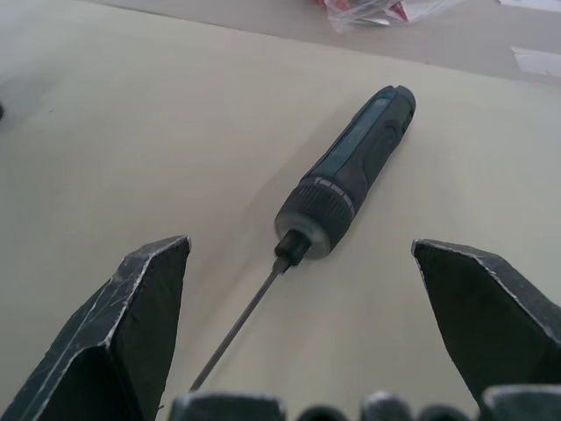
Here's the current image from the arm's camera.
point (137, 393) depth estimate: 6 centimetres
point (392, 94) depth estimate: 25 centimetres
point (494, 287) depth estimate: 7 centimetres
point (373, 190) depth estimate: 23 centimetres
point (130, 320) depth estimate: 6 centimetres
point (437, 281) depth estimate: 9 centimetres
